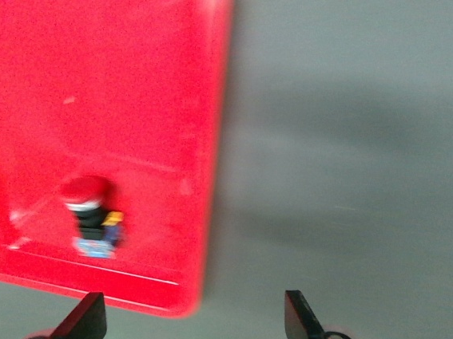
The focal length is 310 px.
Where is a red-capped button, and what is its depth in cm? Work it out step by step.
Position in the image: (84, 189)
Edge pixels: (61, 193), (107, 185)
Size in the image = sqrt((107 - 61)**2 + (193 - 185)**2) = 47 px
Real size ~ 3.9 cm
Depth = focal length * real size / size in the image = 310 * 3.9 / 47 = 25.7 cm
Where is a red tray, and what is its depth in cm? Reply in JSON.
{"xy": [75, 87], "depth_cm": 24.2}
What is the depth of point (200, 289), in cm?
33.3
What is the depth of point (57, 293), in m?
0.34
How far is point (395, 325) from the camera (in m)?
0.31
